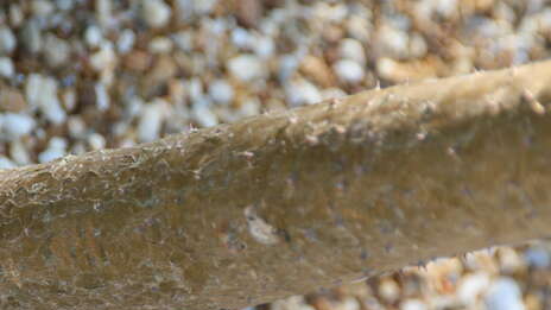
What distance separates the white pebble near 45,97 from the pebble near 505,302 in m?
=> about 0.137 metres
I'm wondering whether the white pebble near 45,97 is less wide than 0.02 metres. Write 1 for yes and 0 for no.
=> 1
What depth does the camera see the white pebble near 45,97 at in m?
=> about 0.321 metres
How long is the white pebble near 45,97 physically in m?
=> about 0.015 metres
